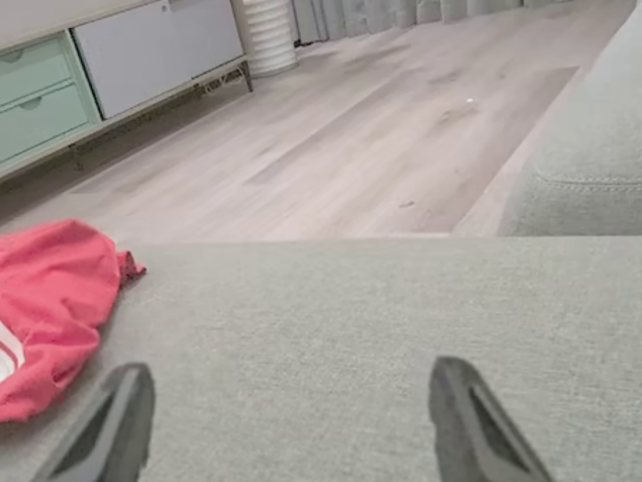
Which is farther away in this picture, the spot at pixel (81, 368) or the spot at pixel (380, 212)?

The spot at pixel (380, 212)

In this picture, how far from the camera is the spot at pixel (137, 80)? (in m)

2.66 meters

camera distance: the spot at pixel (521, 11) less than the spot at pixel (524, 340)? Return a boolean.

False

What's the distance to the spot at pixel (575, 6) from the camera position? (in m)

3.34 meters

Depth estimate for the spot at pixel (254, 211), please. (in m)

1.74 meters

